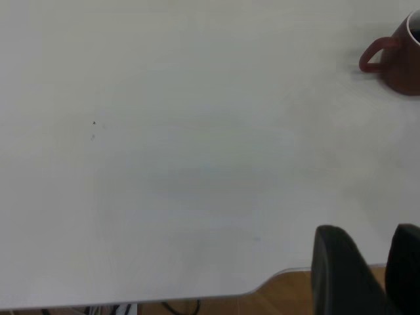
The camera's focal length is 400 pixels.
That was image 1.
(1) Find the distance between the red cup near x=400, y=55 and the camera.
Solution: It's roughly 53.1 cm from the lens.
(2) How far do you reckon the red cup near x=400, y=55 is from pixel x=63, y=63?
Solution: Looks like 47.6 cm.
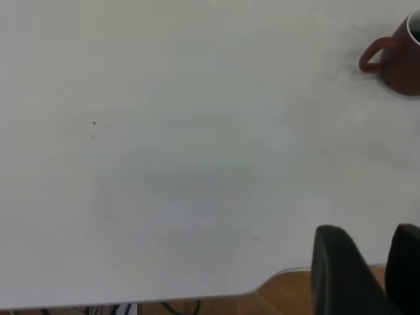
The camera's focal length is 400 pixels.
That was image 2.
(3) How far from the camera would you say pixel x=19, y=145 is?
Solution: Its depth is about 54.8 cm.
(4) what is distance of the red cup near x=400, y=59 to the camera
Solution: Close to 53.5 cm.
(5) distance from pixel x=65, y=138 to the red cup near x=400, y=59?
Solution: I get 46.0 cm.
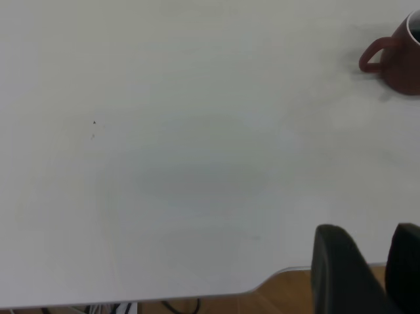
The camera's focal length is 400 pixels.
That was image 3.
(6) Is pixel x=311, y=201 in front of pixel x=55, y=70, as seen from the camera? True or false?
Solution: true
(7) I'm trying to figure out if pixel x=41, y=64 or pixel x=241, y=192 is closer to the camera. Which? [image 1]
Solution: Looks like pixel x=241, y=192.
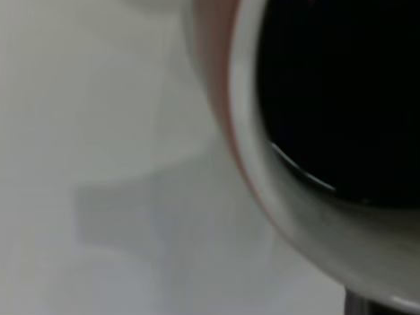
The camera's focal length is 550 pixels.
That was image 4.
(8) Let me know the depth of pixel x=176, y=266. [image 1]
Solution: 47.6 cm.
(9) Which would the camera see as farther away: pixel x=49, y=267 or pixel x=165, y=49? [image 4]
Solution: pixel x=49, y=267
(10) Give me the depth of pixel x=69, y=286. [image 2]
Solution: 46.8 cm or so.
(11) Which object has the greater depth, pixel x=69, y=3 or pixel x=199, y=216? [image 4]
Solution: Pixel x=199, y=216 lies farther out.
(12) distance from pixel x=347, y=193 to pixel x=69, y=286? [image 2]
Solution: Best guess: 35.3 cm.
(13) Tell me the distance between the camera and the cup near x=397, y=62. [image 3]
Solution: About 54.2 cm from the camera.
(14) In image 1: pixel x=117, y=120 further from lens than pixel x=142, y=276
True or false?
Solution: true
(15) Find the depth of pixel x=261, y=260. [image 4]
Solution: It's 21.3 cm away.
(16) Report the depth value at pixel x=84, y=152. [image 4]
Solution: Close to 19.9 cm.
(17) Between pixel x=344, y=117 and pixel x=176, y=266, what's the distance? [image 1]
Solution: Somewhere around 30.2 cm.
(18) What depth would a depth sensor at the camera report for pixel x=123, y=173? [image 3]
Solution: Roughly 52.8 cm.
